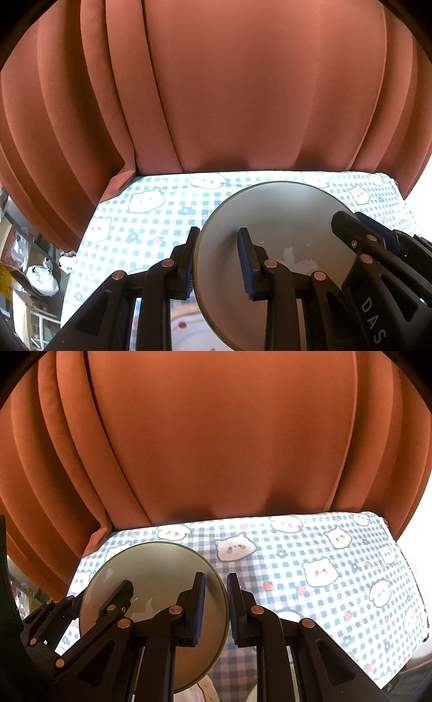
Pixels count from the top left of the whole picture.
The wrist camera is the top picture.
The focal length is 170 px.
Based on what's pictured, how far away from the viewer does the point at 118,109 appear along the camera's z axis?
293 mm

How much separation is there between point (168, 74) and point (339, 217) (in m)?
0.366

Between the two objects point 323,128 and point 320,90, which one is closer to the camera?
point 320,90

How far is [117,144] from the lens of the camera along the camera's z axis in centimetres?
34.6

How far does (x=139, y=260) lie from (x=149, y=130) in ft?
0.960

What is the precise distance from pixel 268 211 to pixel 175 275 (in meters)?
0.086

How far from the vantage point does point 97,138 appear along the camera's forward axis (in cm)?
38.1

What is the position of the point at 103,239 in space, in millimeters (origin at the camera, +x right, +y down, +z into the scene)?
(-279, 124, 322)

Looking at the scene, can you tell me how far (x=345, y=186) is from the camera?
0.437 metres

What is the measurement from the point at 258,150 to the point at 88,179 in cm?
53.1

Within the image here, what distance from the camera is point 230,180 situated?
0.464 meters

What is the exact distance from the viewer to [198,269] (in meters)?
0.082

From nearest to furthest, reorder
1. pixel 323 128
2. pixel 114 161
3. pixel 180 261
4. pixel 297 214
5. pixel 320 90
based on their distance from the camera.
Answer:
pixel 180 261 → pixel 297 214 → pixel 320 90 → pixel 323 128 → pixel 114 161

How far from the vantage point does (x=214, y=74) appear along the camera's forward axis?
0.284m

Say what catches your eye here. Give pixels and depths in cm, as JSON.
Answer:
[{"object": "orange curtain", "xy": [243, 95], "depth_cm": 32.1}]

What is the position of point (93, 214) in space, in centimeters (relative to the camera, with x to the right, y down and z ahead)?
(-35.4, 7.4, 37.5)

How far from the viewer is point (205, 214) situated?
38.3 cm

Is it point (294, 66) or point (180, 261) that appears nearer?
point (180, 261)
